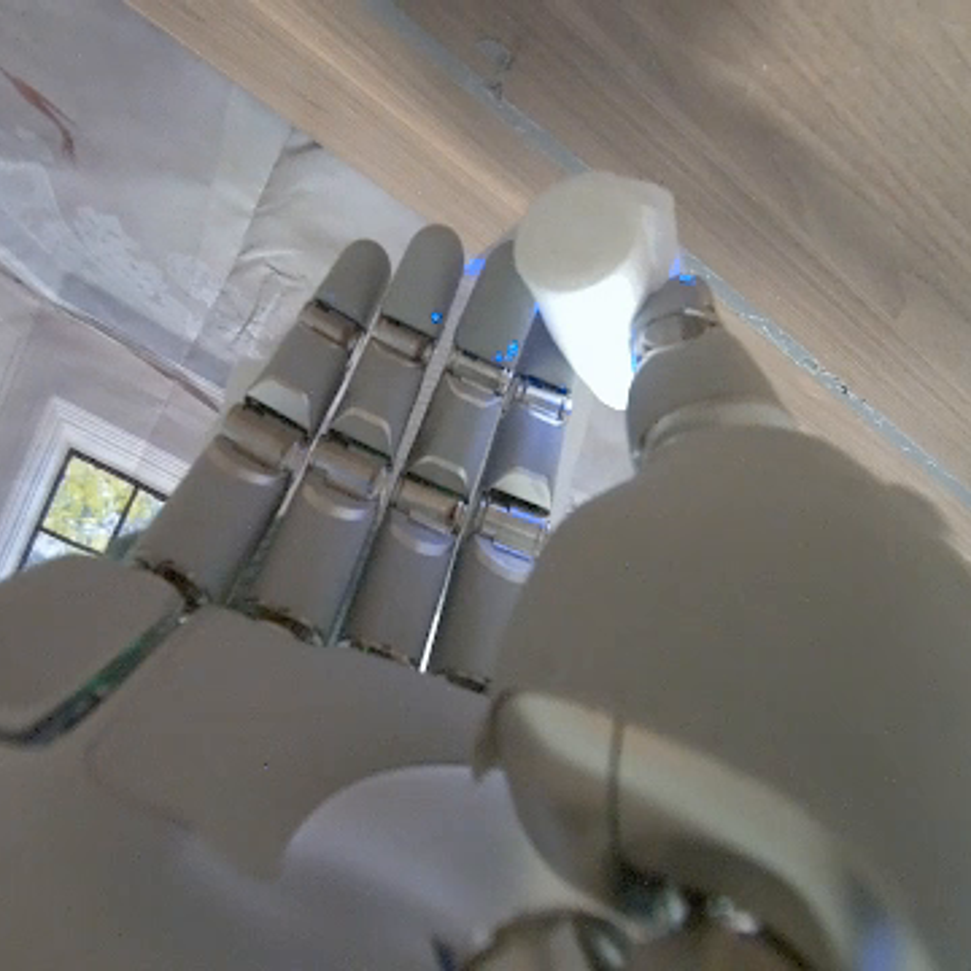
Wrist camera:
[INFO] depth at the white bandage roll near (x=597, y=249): 10.4 cm.
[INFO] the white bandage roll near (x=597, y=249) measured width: 2.4 cm.
